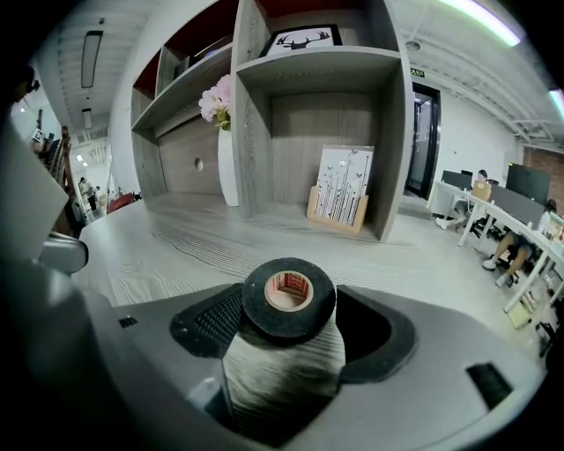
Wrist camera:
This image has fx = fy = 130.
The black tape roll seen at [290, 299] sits 10.2 cm from the camera.
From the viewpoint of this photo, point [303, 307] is 8.2 cm away.
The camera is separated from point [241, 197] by 23.7 cm.
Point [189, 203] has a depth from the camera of 35.2 cm.
